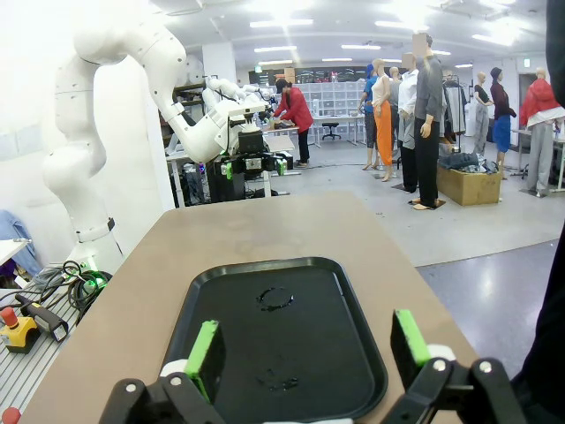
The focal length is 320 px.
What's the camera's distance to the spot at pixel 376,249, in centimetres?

57.5 cm

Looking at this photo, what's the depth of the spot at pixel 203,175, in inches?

146.9 in

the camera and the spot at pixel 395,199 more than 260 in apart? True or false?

false

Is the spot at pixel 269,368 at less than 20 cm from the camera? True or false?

false

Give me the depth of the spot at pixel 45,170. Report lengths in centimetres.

62.7 cm

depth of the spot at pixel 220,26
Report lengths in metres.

4.684 m

